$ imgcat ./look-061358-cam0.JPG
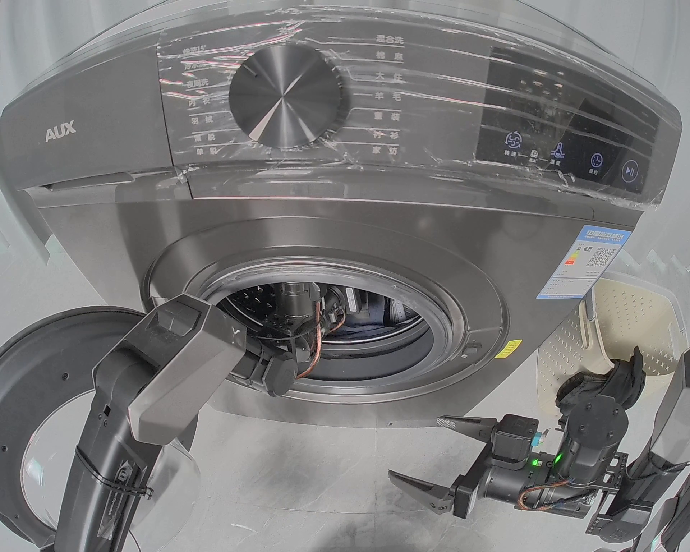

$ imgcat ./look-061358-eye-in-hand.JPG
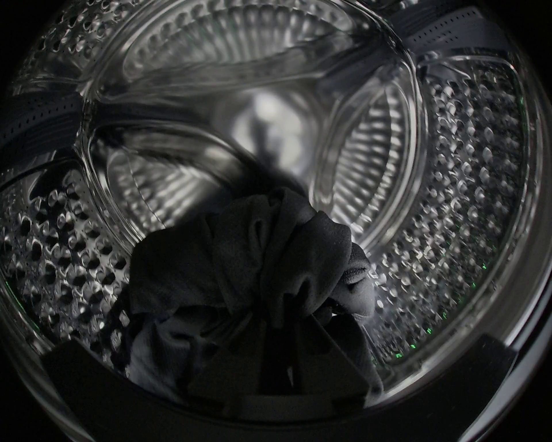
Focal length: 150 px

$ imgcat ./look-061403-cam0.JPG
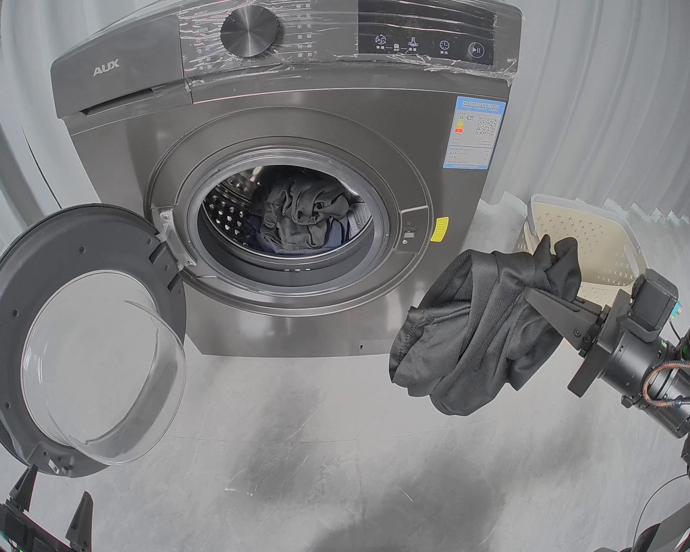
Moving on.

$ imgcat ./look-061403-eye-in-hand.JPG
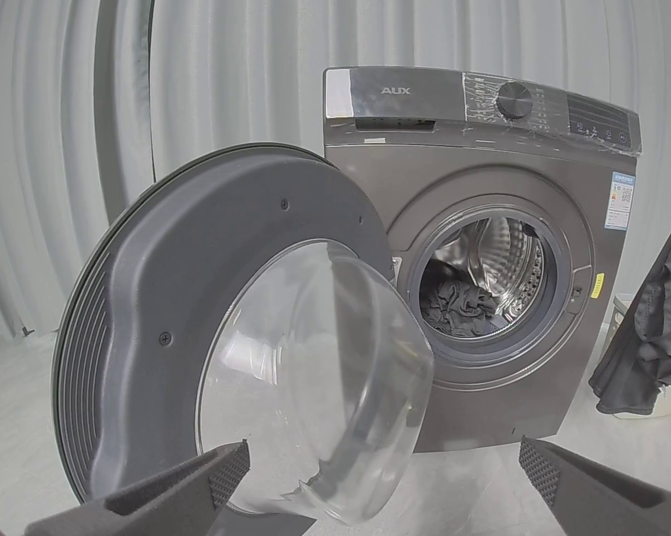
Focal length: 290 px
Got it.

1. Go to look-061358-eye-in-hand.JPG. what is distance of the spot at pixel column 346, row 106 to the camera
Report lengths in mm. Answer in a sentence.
It's roughly 126mm from the lens.
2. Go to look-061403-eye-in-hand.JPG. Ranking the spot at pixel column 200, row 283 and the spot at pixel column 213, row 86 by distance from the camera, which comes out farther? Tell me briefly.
The spot at pixel column 213, row 86, by depth.
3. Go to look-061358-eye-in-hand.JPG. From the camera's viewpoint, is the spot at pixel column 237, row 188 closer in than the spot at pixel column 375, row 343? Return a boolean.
True
